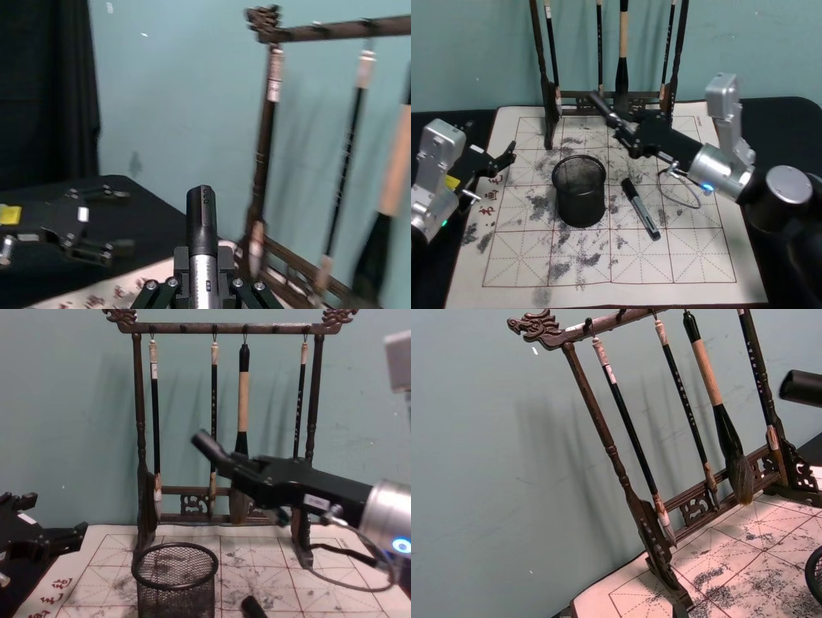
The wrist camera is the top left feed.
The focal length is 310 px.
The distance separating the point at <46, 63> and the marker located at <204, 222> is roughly 36.0 inches.
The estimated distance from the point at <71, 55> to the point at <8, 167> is 14.8 inches.
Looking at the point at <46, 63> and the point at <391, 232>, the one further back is the point at <46, 63>.
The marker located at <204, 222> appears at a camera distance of 6.4 inches.
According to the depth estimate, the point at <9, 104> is 33.2 inches from the camera.
